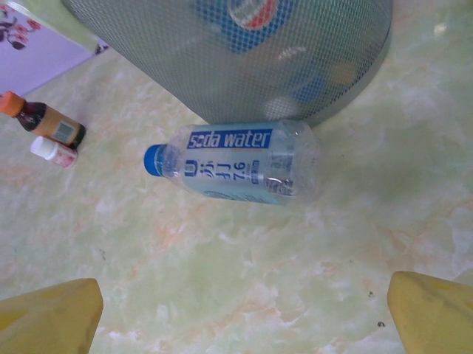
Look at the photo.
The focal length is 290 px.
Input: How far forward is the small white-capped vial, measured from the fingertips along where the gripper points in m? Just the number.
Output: 0.301
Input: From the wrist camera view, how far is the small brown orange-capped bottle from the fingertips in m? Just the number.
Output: 0.406
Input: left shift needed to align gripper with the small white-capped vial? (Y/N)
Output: Y
